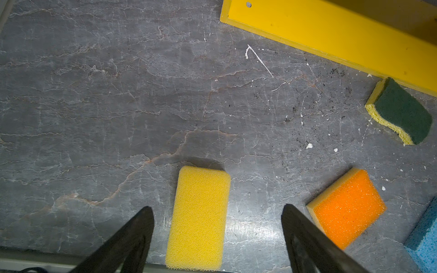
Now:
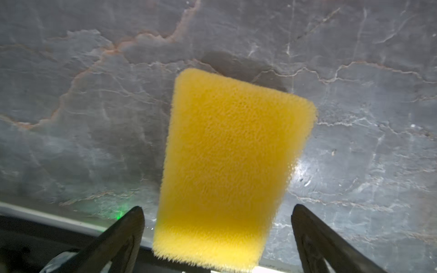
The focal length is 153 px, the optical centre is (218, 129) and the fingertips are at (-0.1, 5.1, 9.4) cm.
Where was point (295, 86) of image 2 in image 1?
[226, 166]
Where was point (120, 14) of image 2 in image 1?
[154, 147]
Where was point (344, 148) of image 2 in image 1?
[253, 191]
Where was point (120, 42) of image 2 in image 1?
[152, 157]
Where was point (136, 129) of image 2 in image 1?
[156, 196]
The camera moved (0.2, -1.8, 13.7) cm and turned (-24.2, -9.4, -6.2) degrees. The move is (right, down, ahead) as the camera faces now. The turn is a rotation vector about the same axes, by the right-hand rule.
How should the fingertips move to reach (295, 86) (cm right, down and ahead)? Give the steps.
In image 1: (226, 166)
Lens distortion: small
Corrected for the turn = (226, 166) rotated by (24.2, 9.4, 6.2) degrees = (251, 102)
Disparity in x = 251 − 295 = -44 px
Pixels from centre = 251 − 218 = 33 px
Depth = (focal length × move right − pixels from centre × move ahead) / disparity = (153 × 0.2 − 33 × 13.7) / (-44) = (30.6 − 452.1) / (-44) = -421.5 / (-44) = 9.6 cm
Right of the camera ≈ 4.8 cm
Down from the camera ≈ -2.5 cm
Offset = (right, down, depth) − fingertips = (4.8, -2.5, 9.6) − (-0.1, 5.1, 9.4) = (4.9, -7.6, 0.2) cm
Is that point where the fingertips would close? no
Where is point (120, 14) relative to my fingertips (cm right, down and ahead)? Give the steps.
In image 1: (154, 147)
Lens distortion: small
Corrected for the turn = (154, 147) rotated by (24.2, 9.4, 6.2) degrees = (182, 76)
Disparity in x = 182 − 120 = 62 px
Pixels from centre = 182 − 218 = -36 px
Depth = (focal length × move right − pixels from centre × move ahead) / disparity = (153 × 0.2 − (-36) × 13.7) / 62 = (30.6 − (-493.2)) / 62 = 523.8 / 62 = 8.4 cm
Right of the camera ≈ -5.4 cm
Down from the camera ≈ -5.9 cm
Offset = (right, down, depth) − fingertips = (-5.4, -5.9, 8.4) − (-0.1, 5.1, 9.4) = (-5.3, -11.0, -1.0) cm
Is that point where the fingertips would close? no
